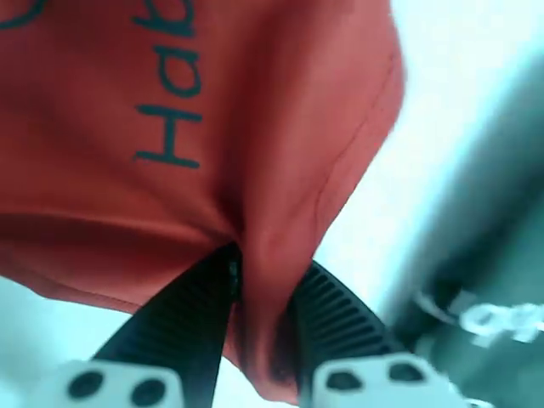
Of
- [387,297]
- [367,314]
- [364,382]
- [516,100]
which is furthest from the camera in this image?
[387,297]

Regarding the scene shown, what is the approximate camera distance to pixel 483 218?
0.470 ft

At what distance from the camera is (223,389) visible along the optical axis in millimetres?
215

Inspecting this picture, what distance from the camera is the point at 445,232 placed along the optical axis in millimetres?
148

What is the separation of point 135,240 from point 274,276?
63 mm

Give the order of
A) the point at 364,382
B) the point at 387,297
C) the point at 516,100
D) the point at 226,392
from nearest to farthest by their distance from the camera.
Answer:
the point at 364,382, the point at 516,100, the point at 387,297, the point at 226,392

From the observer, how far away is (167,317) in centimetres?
9.5

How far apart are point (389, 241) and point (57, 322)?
6.65 inches

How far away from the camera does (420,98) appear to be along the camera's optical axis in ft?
0.401

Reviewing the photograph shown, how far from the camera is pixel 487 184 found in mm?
136

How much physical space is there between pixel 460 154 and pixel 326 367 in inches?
3.55

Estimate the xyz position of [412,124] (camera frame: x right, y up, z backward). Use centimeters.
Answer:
(4.4, 2.6, -12.7)

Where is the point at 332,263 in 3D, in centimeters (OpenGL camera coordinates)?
(2.3, -2.5, -16.2)

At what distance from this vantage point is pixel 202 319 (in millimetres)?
97

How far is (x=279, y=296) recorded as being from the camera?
117 mm

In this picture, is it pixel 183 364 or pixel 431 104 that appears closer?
pixel 183 364

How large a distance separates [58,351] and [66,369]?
16.4 centimetres

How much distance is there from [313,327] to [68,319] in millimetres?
154

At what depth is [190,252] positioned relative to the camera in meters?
0.149

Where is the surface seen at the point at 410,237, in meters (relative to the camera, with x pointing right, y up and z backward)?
(0.052, -0.013, -0.151)

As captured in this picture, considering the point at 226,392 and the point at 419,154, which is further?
the point at 226,392

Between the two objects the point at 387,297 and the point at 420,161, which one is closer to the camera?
the point at 420,161

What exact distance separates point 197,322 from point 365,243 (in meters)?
0.082
